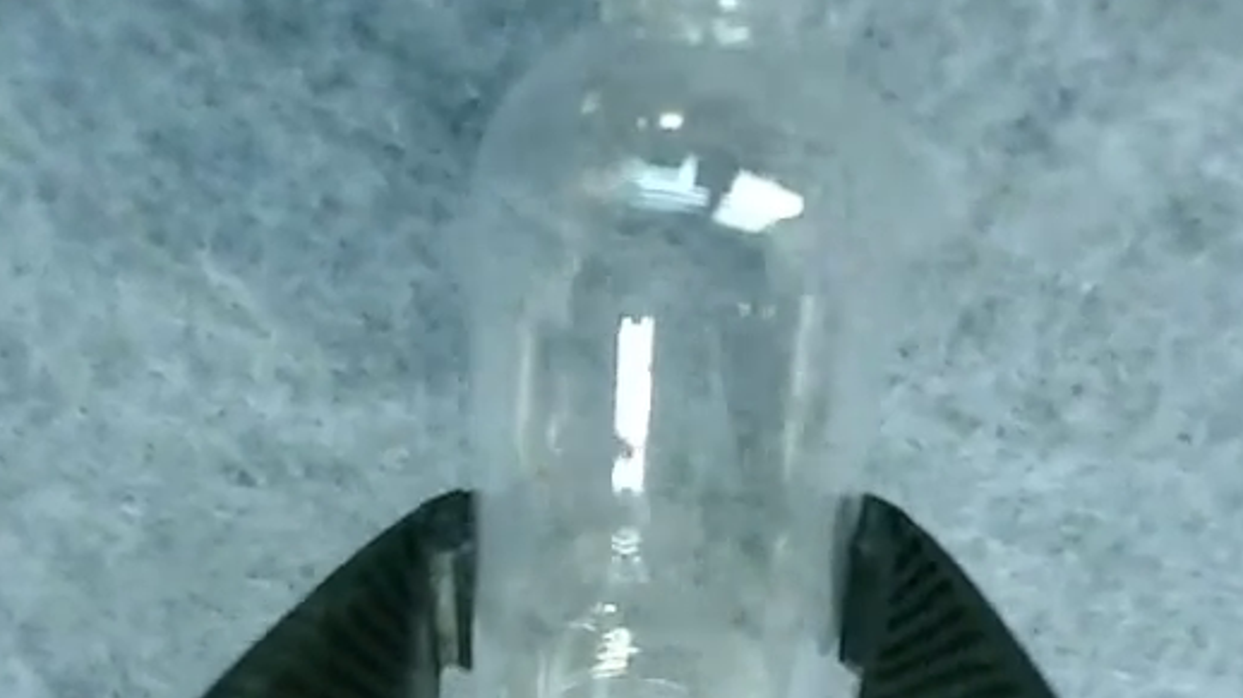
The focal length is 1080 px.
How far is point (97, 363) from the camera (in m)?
0.137
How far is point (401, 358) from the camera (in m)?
0.133
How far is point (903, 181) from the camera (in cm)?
11.7
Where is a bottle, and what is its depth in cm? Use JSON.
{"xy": [694, 200], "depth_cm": 11.4}
